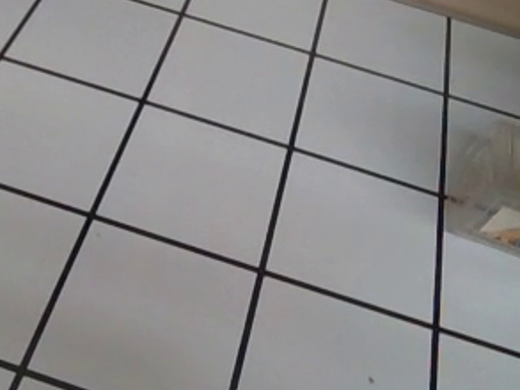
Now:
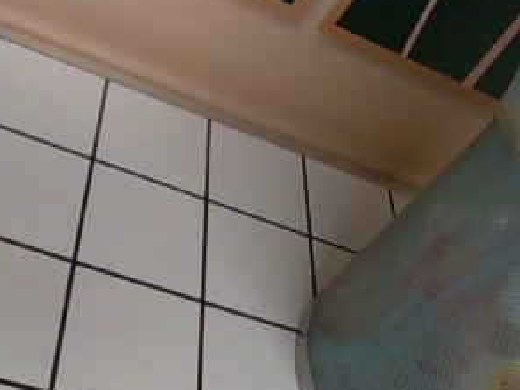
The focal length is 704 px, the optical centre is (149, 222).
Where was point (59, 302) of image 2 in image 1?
[429, 234]
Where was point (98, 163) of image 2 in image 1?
[450, 99]
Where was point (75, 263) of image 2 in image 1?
[440, 196]
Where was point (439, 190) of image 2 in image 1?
out of view
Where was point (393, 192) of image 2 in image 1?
out of view
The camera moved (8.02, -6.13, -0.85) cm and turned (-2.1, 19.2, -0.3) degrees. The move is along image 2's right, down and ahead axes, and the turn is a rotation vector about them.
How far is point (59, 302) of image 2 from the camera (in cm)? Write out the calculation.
Match in image 1: (429, 234)
Lens distortion: small
Corrected for the turn = (429, 234) rotated by (2.1, -19.2, 0.3) degrees = (180, 209)
Parallax in x = 180 - 59 = 121 px
Pixels from centre = 180 - 149 = 31 px
Depth = (focal length * move right - pixels from centre * move ahead) / parallax = (704 * 8.02 - 31 * (-0.85)) / 121 = (5646.08 - (-26.35)) / 121 = 5672.43 / 121 = 46.9 cm
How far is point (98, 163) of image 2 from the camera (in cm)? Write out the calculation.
Match in image 1: (450, 99)
Lens distortion: small
Corrected for the turn = (450, 99) rotated by (2.1, -19.2, 0.3) degrees = (199, 84)
Parallax in x = 199 - 98 = 101 px
Pixels from centre = 199 - 149 = 50 px
Depth = (focal length * move right - pixels from centre * move ahead) / parallax = (704 * 8.02 - 50 * (-0.85)) / 101 = (5646.08 - (-42.5)) / 101 = 5688.58 / 101 = 56.3 cm
